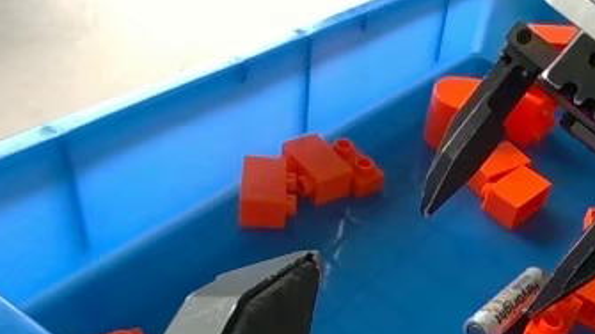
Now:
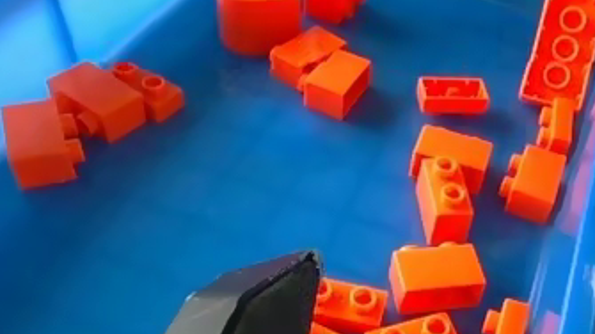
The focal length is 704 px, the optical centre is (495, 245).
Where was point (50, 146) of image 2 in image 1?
[272, 196]
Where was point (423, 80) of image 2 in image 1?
[592, 211]
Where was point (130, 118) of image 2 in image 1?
[338, 188]
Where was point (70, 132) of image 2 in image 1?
[290, 188]
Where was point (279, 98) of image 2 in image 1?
[462, 198]
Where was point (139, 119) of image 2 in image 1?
[344, 191]
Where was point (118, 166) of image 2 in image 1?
[317, 224]
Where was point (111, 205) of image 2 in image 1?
hidden
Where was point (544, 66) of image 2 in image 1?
out of view
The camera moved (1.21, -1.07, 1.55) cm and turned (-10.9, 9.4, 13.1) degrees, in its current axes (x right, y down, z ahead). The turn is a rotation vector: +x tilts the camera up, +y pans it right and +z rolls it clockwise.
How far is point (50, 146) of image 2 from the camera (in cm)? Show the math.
In image 1: (272, 196)
Lens distortion: too large to triangulate
Depth ≈ 23.6 cm
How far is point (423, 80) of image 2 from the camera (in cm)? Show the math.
In image 1: (592, 211)
Lens distortion: small
Corrected for the turn = (592, 211) rotated by (10.9, -9.4, -13.1) degrees = (452, 67)
Disparity in x = 452 − 423 = 29 px
Pixels from centre = 452 − 495 = -43 px
Depth = (focal length × move right − pixels from centre × move ahead) / disparity = (704 × 1.21 − (-43) × 1.55) / 29 = (851.84 − (-66.65)) / 29 = 918.49 / 29 = 31.7 cm
